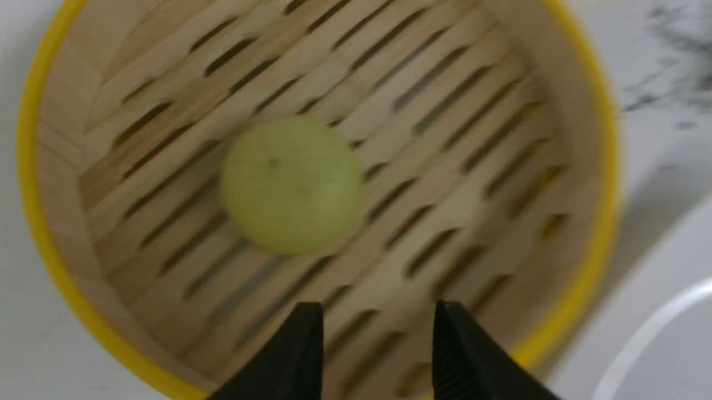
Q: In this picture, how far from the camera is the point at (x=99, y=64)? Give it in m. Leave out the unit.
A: 0.222
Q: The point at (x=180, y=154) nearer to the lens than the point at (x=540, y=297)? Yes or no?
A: No
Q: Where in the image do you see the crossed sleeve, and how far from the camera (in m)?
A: Not found
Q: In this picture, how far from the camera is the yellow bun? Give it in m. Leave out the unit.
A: 0.195
